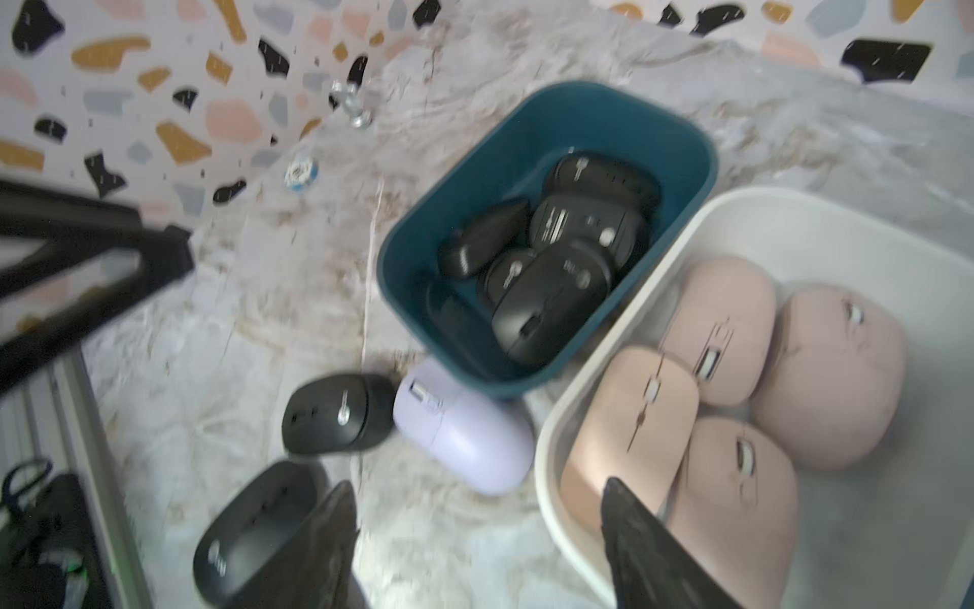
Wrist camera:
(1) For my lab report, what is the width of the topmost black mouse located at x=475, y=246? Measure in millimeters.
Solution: Looks like 34 mm.
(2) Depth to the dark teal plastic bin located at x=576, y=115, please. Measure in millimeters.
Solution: I'd say 303 mm.
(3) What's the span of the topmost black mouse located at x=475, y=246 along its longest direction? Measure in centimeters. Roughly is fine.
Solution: Roughly 9 cm.
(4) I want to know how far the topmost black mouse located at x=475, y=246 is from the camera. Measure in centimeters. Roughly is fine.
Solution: Roughly 27 cm from the viewpoint.
